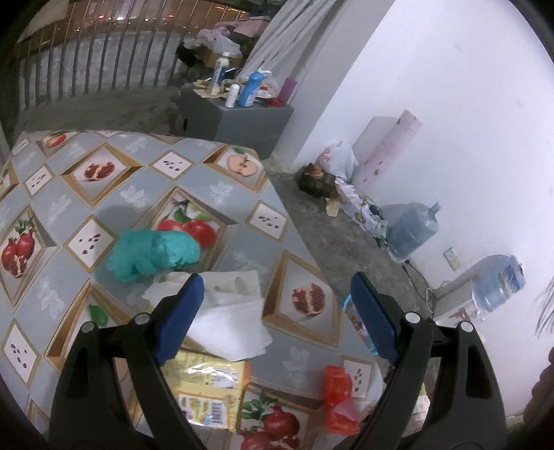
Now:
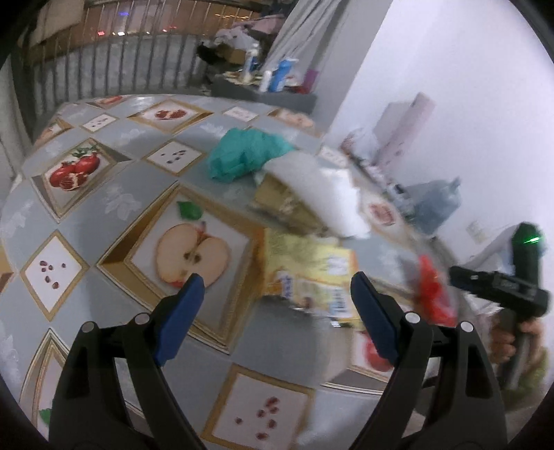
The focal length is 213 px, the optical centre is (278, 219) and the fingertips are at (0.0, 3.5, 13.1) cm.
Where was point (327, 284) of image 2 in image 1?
[208, 398]
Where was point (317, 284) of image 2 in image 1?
[197, 398]
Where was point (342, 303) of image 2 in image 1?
[218, 415]
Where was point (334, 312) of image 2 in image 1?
[209, 422]
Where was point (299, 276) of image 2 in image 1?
[180, 392]
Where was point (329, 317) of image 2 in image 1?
[203, 426]
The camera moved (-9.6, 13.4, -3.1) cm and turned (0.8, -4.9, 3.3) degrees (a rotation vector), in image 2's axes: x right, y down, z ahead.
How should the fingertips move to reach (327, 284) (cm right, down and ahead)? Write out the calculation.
In image 1: (208, 398)
Lens distortion: too large to triangulate
Depth ≈ 19.1 cm
Right of the camera ≈ 4.6 cm
Down from the camera ≈ 6.1 cm
Offset = (right, down, depth) - fingertips = (4.6, 6.1, 19.1) - (0.0, 3.5, 13.1) = (4.6, 2.6, 6.0) cm
Between the fingers? no
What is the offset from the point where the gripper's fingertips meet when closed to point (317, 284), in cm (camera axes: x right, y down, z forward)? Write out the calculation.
In image 1: (197, 398)
Lens distortion: too large to triangulate
Depth ≈ 18.5 cm
Right of the camera ≈ 3.5 cm
Down from the camera ≈ 5.9 cm
Offset = (right, down, depth) - fingertips = (3.5, 5.9, 18.5) - (0.0, 3.5, 13.1) = (3.5, 2.4, 5.4) cm
Between the fingers? no
